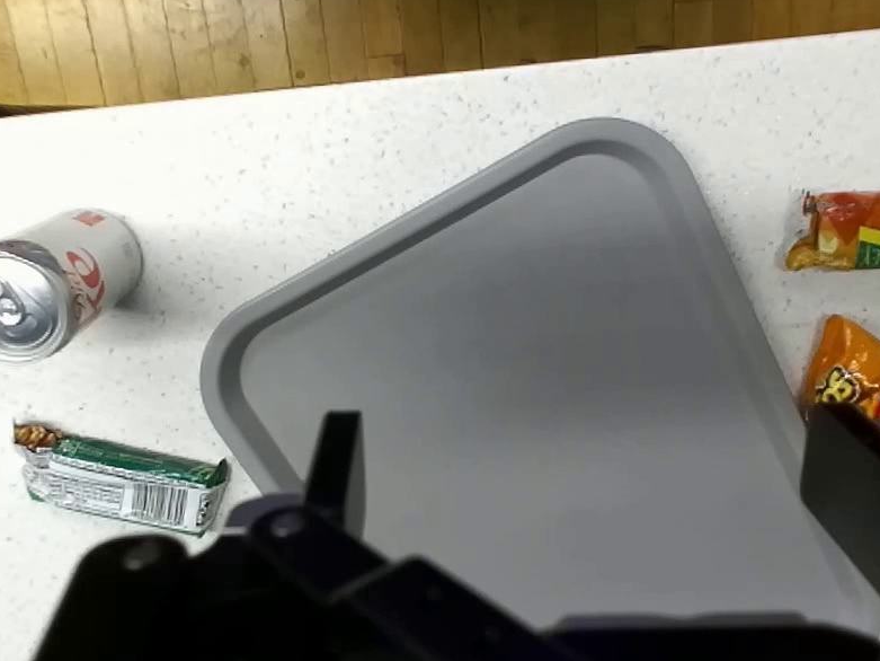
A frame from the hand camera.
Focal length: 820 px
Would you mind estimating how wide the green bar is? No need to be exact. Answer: That'd be about 2 inches.
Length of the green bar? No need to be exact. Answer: It comes to about 5 inches.
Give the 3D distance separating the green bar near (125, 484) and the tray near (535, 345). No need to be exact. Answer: I get 10 inches.
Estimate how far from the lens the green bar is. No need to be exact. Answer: 19 inches from the camera.
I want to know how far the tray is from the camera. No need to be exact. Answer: Looks like 19 inches.
